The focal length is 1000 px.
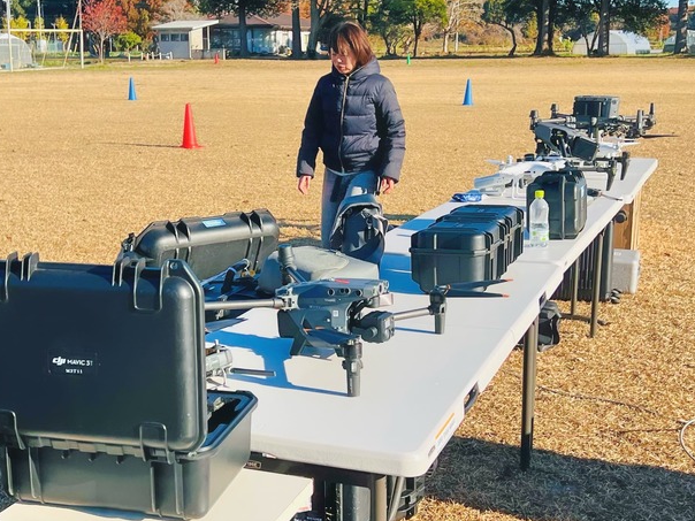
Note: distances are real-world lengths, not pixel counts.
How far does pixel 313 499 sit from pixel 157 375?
1687 mm

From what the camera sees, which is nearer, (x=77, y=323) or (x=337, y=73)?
(x=77, y=323)

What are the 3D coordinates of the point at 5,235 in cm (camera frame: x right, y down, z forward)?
(-304, -23, 867)

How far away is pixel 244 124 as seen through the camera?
18369 millimetres

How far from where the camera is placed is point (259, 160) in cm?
1350

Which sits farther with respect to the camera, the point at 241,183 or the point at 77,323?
the point at 241,183

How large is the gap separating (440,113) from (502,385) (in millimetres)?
15566

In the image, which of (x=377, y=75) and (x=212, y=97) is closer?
(x=377, y=75)

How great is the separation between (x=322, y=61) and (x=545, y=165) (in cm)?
4409

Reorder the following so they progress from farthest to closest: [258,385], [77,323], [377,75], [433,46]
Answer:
[433,46] → [377,75] → [258,385] → [77,323]

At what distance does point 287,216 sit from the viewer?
9.62m

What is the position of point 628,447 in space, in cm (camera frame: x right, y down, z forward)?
(123, 83, 449)

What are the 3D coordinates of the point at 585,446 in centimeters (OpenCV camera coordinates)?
(105, 83, 451)

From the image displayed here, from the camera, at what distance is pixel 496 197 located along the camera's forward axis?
5.25m

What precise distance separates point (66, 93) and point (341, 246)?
2577cm

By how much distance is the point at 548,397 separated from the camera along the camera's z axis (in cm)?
513

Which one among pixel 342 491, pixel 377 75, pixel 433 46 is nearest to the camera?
pixel 342 491

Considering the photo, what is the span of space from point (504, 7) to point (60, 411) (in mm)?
54534

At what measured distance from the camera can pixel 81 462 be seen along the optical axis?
1851mm

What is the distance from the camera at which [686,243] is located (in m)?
8.54

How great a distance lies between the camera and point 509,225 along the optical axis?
3.59 metres

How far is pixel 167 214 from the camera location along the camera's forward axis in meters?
9.83

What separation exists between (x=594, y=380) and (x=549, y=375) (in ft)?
0.76
